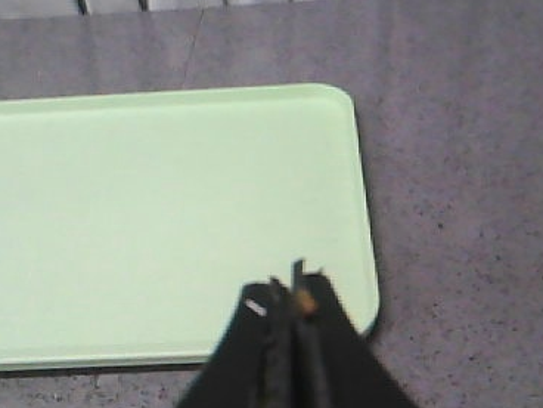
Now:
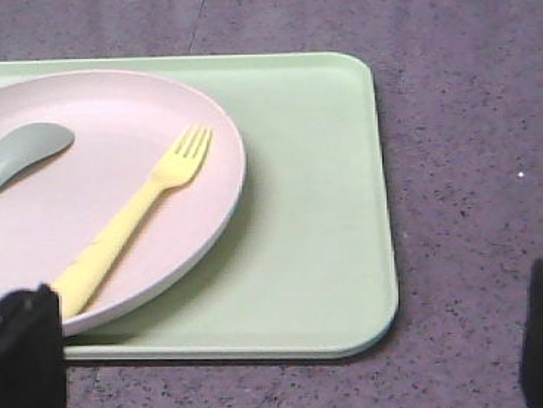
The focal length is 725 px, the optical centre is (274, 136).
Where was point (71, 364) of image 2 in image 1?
[72, 372]
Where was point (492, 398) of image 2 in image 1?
[469, 390]
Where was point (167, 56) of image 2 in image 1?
[160, 93]
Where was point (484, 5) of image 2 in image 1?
[458, 39]
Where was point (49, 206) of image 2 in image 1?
[49, 230]
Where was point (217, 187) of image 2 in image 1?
[209, 208]
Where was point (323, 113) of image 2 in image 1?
[308, 139]
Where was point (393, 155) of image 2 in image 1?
[374, 176]
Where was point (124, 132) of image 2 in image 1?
[120, 162]
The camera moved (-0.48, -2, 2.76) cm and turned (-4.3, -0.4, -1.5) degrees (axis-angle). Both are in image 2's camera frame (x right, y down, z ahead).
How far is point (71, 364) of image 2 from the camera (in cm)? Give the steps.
In image 1: (72, 372)
Lens distortion: small
Without the rotation = (72, 372) rotated by (4.3, 0.4, 1.5) degrees = (76, 308)
Shift in y = 308 - 364 = -56 px
Pixels from centre = 308 - 136 = 172 px
Depth = (focal length * move down - pixels from centre * move ahead) / shift = (725 * (-2) - 172 * 2.76) / (-56) = (-1450 - 474.72) / (-56) = -1924.72 / (-56) = 34.4 cm
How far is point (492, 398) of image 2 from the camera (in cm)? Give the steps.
In image 1: (469, 390)
Lens distortion: small
Without the rotation = (469, 390) rotated by (4.3, 0.4, 1.5) degrees = (464, 336)
Shift in y = 336 - 398 = -62 px
Pixels from centre = 336 - 136 = 200 px
Depth = (focal length * move down - pixels from centre * move ahead) / shift = (725 * (-2) - 200 * 2.76) / (-62) = (-1450 - 552) / (-62) = -2002 / (-62) = 32.3 cm
